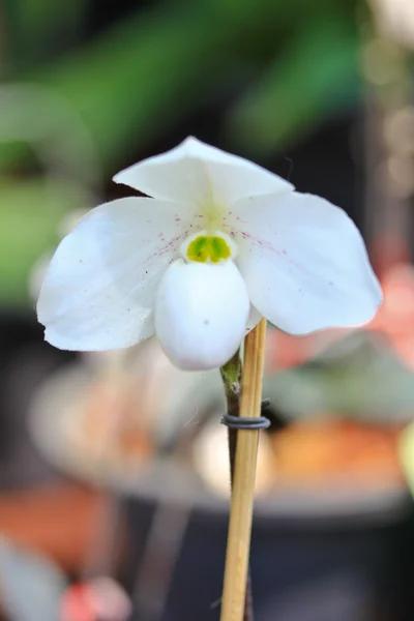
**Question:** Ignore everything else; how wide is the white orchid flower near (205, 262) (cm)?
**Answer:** The estimated width of the white orchid flower near (205, 262) is 6 cm.

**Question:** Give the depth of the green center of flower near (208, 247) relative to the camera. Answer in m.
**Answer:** From the viewpoint of this photo, the green center of flower near (208, 247) is 0.26 m away.

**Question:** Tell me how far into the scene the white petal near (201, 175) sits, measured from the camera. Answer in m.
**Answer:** The white petal near (201, 175) appears at a camera distance of 0.25 m.

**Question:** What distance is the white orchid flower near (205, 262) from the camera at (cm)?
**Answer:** The estimated depth of the white orchid flower near (205, 262) from the camera is 25 cm.

